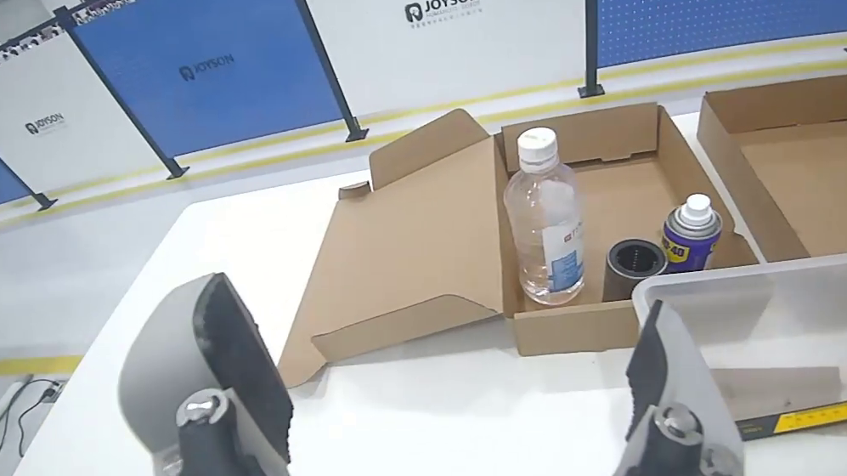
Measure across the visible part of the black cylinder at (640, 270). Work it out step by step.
Real size ≈ 4.7 cm
Edge pixels: (606, 270), (663, 270)
Size in the image = 663 - 606 = 57 px
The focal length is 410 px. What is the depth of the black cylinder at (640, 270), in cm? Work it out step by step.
Distance = focal length * real size / size in the image = 410 * 4.7 / 57 = 33.8 cm
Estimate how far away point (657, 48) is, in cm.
221.0
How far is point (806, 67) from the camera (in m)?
1.963
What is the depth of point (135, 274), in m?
2.272
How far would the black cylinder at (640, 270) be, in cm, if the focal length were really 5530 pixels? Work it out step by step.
Distance = focal length * real size / size in the image = 5530 * 4.7 / 57 = 456.0 cm
